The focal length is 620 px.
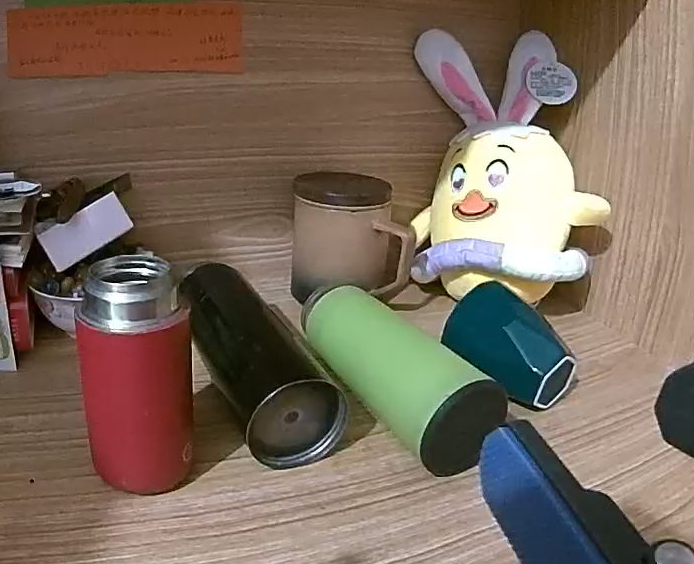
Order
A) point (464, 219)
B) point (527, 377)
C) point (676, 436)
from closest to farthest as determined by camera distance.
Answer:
point (676, 436) → point (527, 377) → point (464, 219)

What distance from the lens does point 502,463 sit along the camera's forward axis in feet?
0.362

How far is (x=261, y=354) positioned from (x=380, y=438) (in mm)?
100

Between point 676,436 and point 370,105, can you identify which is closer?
point 676,436

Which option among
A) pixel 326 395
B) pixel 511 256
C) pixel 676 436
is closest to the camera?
pixel 676 436

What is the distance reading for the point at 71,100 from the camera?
474 mm

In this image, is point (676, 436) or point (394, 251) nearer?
point (676, 436)

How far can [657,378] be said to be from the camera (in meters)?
0.491

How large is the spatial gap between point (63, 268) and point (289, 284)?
23.3cm

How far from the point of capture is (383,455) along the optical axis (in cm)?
38.1

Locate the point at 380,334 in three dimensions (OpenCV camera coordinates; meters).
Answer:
(0.023, 0.035, 0.411)

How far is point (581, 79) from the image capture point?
22.37 inches

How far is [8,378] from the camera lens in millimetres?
408

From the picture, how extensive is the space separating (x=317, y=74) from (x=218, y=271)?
221 mm

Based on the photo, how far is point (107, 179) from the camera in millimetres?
513

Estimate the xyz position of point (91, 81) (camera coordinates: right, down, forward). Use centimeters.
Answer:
(-21.6, -17.4, 47.5)

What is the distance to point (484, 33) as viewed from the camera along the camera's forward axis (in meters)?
0.623

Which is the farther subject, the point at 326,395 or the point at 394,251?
the point at 394,251

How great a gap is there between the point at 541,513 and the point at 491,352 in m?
0.352

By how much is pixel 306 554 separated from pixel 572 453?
0.200 meters

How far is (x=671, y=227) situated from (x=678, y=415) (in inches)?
17.50

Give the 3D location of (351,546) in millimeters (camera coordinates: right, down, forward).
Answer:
(7, 139, 305)

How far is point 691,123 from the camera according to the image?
0.458 m
